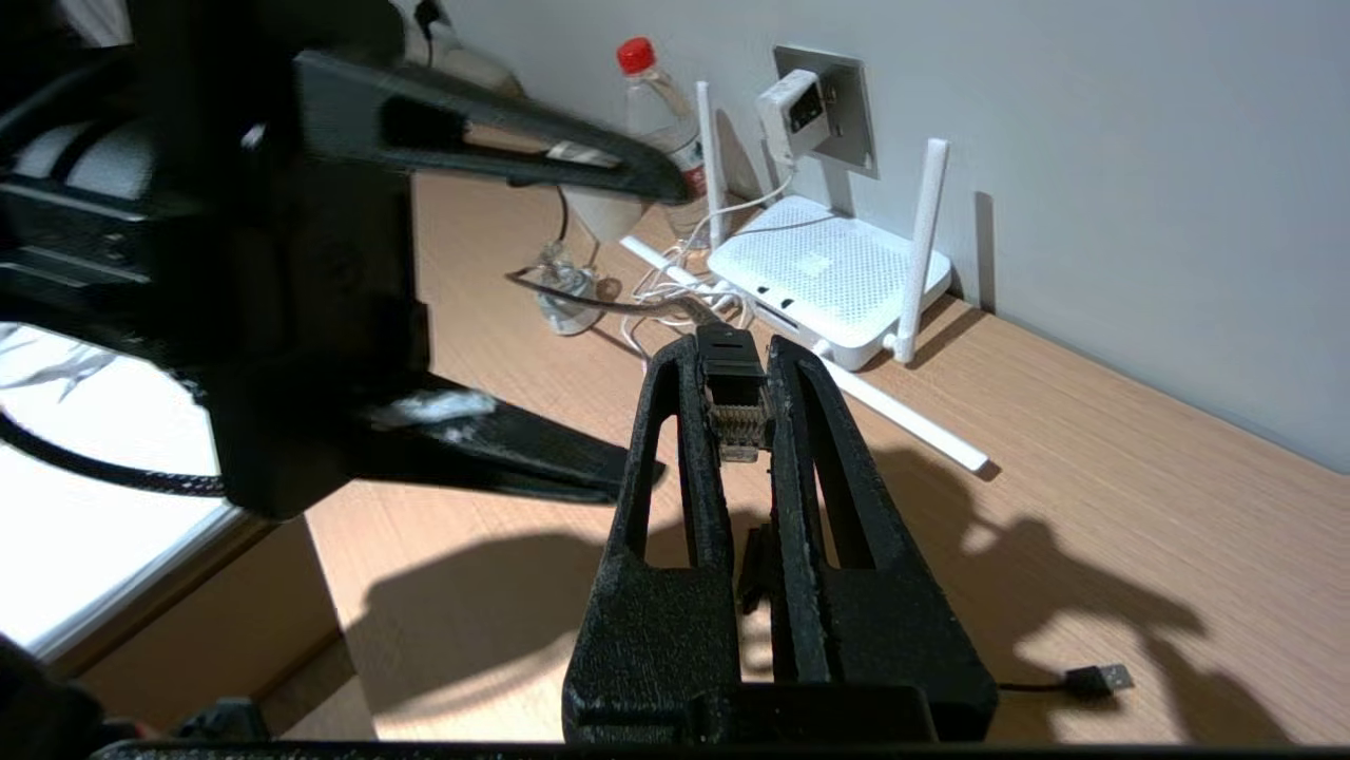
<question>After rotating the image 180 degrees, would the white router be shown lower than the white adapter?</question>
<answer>No</answer>
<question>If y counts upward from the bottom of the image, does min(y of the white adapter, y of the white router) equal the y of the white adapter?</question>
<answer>No</answer>
